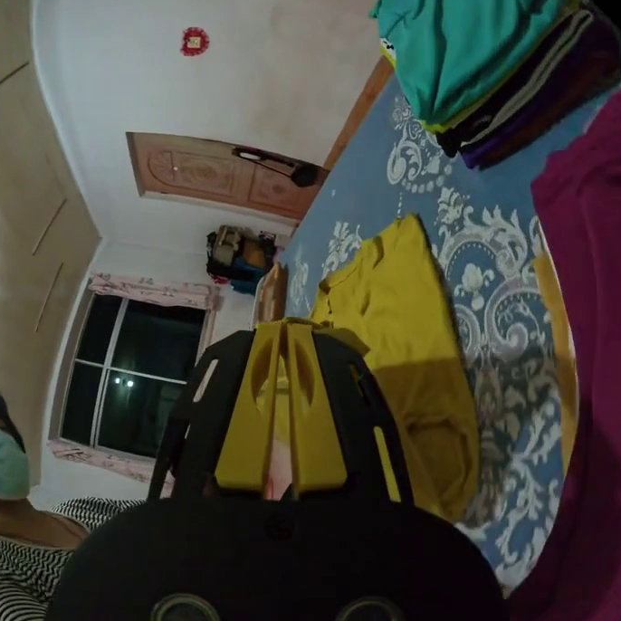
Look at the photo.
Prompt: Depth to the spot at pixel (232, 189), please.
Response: Around 345.7 cm.

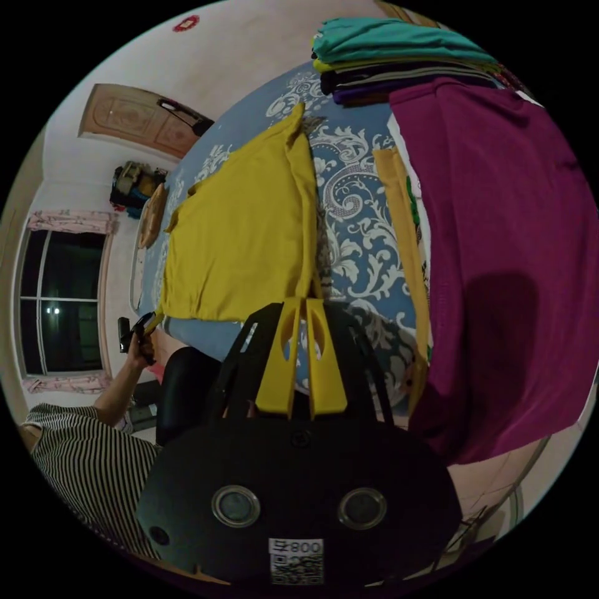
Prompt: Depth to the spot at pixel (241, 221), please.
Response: Around 37.4 cm.

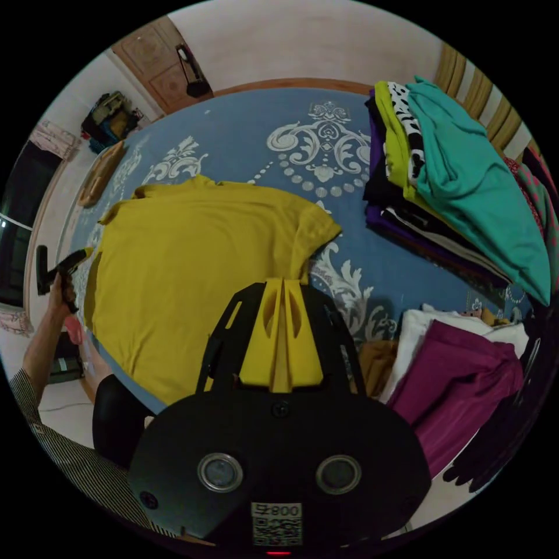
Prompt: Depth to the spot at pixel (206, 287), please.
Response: Around 28.7 cm.

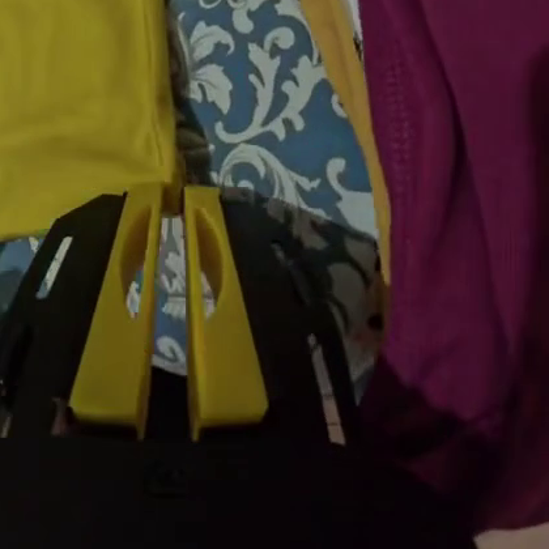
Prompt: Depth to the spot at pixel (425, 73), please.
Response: Around 9.8 cm.

